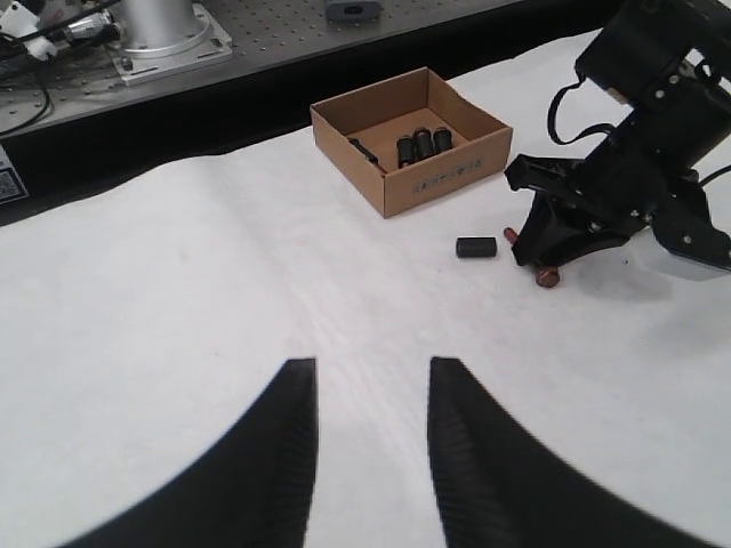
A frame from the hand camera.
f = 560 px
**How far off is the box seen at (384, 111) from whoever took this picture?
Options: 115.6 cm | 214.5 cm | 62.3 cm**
62.3 cm

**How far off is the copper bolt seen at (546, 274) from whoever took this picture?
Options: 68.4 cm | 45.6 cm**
45.6 cm

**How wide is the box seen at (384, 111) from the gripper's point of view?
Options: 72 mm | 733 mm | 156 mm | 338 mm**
156 mm

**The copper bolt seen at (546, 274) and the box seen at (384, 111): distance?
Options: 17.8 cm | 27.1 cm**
27.1 cm

